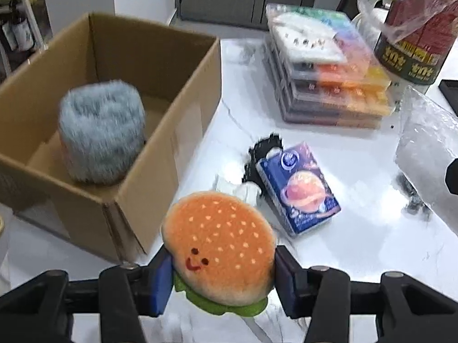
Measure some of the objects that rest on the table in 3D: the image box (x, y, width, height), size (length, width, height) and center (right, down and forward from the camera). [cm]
purple planet box: [256, 142, 85, 93]; [6.9, 5.4, 3.9]; [6.1, 2.0, 30.4] cm

